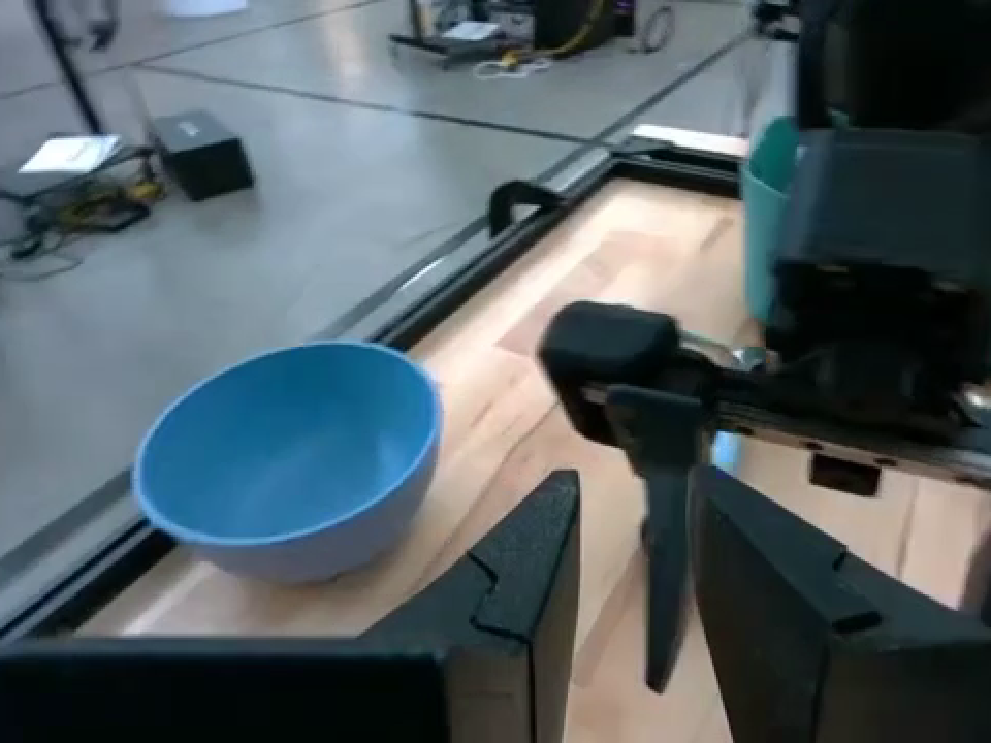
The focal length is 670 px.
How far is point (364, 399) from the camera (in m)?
0.405
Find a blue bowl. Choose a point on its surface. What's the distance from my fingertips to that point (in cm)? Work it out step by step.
Where the fingertips would meet: at (636, 495), depth ≈ 11.0 cm
Blue bowl: at (285, 461), depth ≈ 39.9 cm
Forward = object depth − fingertip depth = 39.9 − 11.0 = 28.9 cm
Right of the fingertips ≈ -18.2 cm
Down from the fingertips ≈ 3.1 cm
Straight-line distance = √(forward² + right² + down²) = √(28.9² + (-18.2)² + 3.1²) = 34.3 cm
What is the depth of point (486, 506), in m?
0.392
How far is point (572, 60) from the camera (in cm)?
447.4
